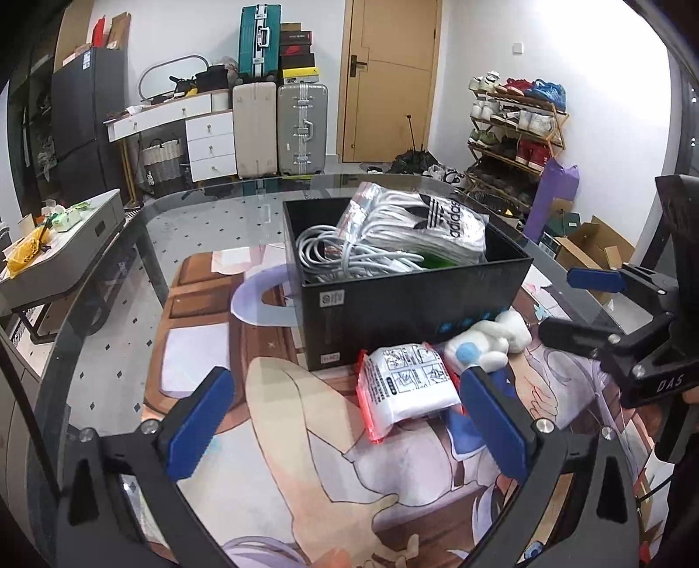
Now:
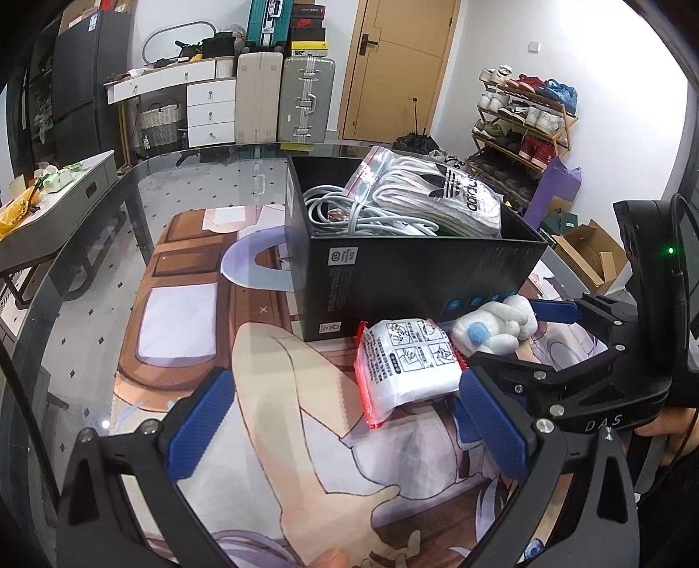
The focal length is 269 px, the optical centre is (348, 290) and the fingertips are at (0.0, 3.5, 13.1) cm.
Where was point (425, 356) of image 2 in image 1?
[419, 377]
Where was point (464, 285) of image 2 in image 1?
[454, 309]
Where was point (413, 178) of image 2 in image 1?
[398, 212]
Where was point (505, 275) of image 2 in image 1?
[493, 294]
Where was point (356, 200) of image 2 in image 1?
[347, 239]
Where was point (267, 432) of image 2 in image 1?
[278, 451]
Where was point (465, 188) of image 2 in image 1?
[448, 215]
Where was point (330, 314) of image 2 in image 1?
[329, 346]
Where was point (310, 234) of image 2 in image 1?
[301, 281]
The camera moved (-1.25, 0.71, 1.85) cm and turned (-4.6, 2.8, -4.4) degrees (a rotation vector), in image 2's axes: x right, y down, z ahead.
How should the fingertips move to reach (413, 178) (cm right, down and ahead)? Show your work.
In image 1: (398, 212)
Lens distortion: too large to triangulate
Depth by eye ≈ 18.4 cm
Right of the camera ≈ 4.8 cm
Down from the camera ≈ -8.3 cm
From the fingertips = (right, down, depth) - fingertips = (4.8, -8.3, 18.4) - (0.0, 3.5, 13.1) = (4.8, -11.8, 5.3) cm
Between the fingers? no
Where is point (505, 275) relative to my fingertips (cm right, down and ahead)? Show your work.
In image 1: (493, 294)
Lens distortion: too large to triangulate
Depth by eye ≈ 17.1 cm
Right of the camera ≈ 11.4 cm
Down from the camera ≈ -1.1 cm
From the fingertips = (right, down, depth) - fingertips = (11.4, -1.1, 17.1) - (0.0, 3.5, 13.1) = (11.4, -4.6, 4.0) cm
Between the fingers? no
